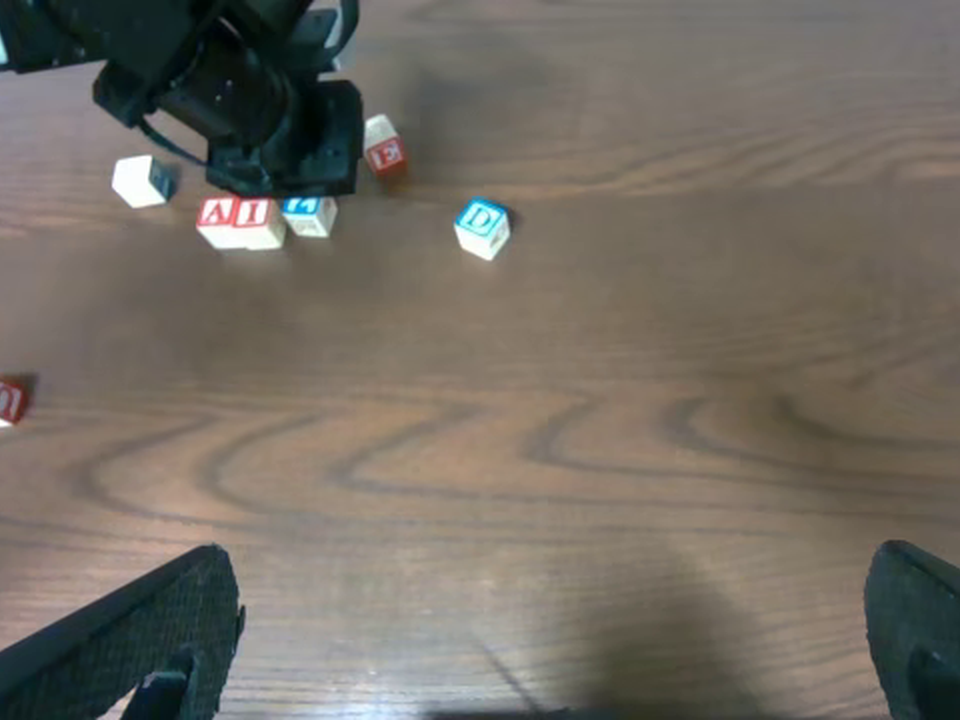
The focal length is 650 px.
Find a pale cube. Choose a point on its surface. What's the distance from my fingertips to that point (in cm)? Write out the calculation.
Where the fingertips would meet: at (540, 595), depth ≈ 9.5 cm
Pale cube: at (141, 177), depth ≈ 54.2 cm
Ahead = object depth - fingertip depth = 54.2 - 9.5 = 44.7 cm
Right of the fingertips ≈ -33.7 cm
Down from the fingertips ≈ -18.6 cm
Straight-line distance = √(ahead² + right² + down²) = √(44.7² + (-33.7)² + (-18.6)²) = 59.0 cm
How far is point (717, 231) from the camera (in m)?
0.508
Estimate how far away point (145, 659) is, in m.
0.078
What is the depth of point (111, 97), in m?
0.311
